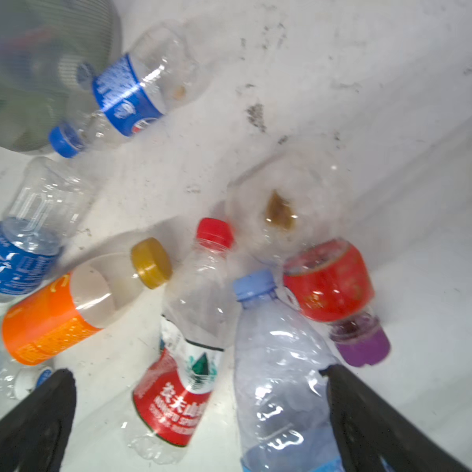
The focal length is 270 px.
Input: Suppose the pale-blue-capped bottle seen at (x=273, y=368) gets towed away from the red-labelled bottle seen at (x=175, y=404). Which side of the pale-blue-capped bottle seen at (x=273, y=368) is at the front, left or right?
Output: Right.
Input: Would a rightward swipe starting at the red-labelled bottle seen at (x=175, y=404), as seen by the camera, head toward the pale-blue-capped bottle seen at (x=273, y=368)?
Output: Yes.
